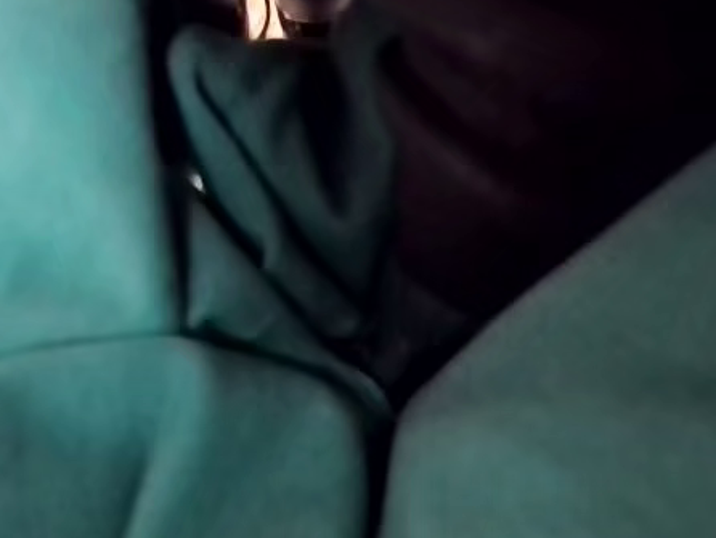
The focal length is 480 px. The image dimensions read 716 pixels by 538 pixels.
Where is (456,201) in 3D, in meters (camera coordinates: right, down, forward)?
(0.013, -0.009, 0.061)

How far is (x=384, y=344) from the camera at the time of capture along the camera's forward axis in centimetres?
7.4

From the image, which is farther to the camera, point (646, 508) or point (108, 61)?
point (108, 61)

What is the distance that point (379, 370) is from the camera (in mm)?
74

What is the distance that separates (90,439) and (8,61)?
51 millimetres

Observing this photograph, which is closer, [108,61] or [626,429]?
[626,429]

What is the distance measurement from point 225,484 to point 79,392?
0.021 metres

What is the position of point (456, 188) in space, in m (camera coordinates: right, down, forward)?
(0.012, -0.010, 0.060)

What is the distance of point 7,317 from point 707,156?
87mm

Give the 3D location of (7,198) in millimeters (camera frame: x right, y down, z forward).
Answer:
(-48, -10, 68)

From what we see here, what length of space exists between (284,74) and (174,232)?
2.7cm

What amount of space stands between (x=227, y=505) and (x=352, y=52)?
2.23 inches

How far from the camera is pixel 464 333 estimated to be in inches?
2.67

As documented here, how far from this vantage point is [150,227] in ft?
0.214

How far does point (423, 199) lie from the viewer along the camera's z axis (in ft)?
0.211

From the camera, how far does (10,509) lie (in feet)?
0.172

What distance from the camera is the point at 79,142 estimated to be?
2.57 inches

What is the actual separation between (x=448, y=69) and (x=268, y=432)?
48 millimetres

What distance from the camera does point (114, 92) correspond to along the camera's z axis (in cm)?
6.5

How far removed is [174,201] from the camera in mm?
68
